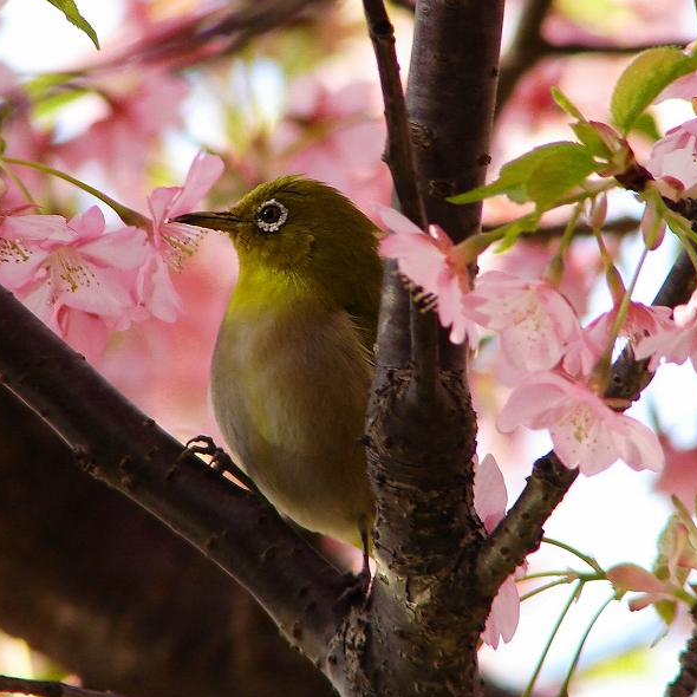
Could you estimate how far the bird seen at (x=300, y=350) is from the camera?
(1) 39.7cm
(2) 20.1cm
1
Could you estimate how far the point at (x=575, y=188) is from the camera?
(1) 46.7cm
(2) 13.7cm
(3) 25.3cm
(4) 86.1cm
3
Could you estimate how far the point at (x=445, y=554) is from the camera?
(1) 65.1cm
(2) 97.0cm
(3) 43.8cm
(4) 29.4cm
4
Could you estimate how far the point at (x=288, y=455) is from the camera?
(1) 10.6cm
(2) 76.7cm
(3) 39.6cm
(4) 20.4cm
3
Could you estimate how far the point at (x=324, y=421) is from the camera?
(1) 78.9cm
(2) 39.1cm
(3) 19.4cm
2
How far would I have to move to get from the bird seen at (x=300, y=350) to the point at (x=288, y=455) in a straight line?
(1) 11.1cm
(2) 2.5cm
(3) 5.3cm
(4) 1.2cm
2
